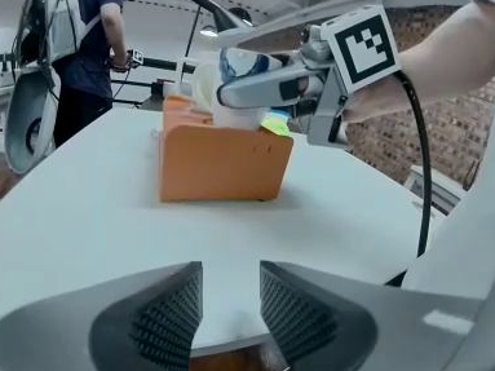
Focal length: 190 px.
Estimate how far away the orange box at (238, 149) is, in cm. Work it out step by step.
Physical size ~ 14.2 cm
Opposite edges: (160, 149), (291, 149)
Apparent size = 291 - 160 = 131 px
Depth = focal length * physical size / apparent size = 190 * 14.2 / 131 = 20.6 cm
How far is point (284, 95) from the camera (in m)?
0.171
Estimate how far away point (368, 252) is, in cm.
19.5
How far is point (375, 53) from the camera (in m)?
0.138
